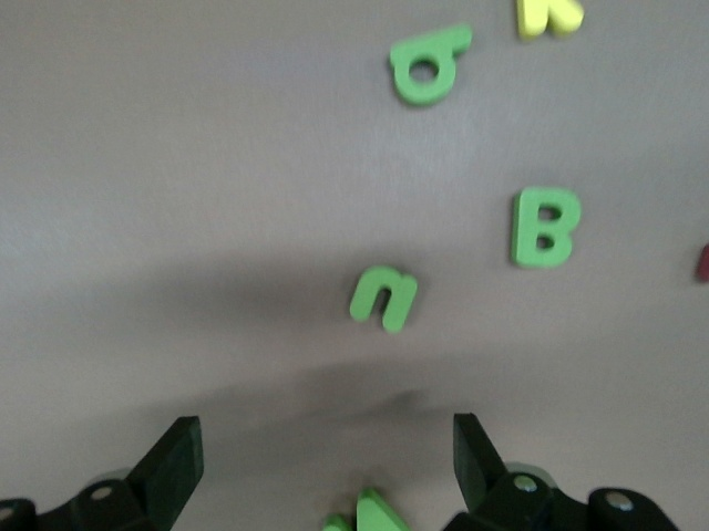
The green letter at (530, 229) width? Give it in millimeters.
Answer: 24 millimeters
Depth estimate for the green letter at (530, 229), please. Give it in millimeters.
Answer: 171 millimeters
